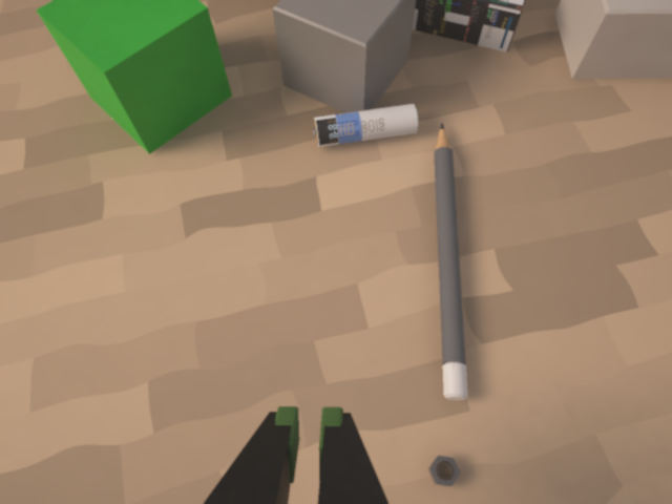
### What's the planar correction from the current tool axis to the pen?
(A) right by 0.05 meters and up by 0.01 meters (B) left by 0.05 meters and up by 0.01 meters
A

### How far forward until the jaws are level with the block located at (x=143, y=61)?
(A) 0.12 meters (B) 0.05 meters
A

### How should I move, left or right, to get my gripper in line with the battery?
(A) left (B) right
B

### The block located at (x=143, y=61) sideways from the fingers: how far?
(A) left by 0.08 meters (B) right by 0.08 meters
A

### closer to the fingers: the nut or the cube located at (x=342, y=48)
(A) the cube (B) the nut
B

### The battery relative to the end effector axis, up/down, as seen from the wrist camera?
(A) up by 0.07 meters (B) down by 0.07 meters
A

